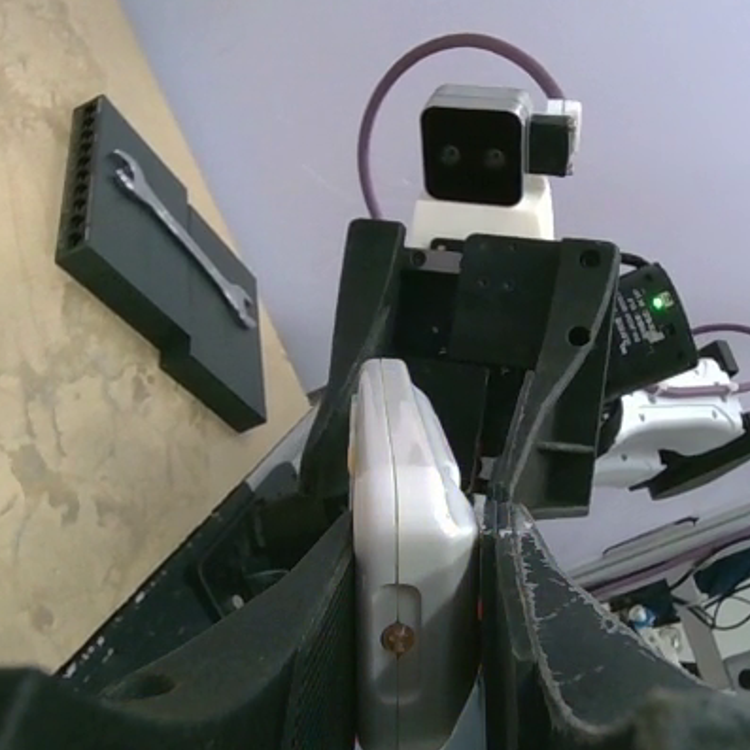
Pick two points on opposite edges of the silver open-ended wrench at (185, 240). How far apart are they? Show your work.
True size ≈ 17.5 cm
Endpoints: (111, 153), (256, 323)
Size in the image = sqrt((256 - 111)^2 + (323 - 153)^2) = 223 px
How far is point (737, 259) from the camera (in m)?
0.796
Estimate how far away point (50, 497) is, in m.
0.407
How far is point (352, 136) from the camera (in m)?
0.790
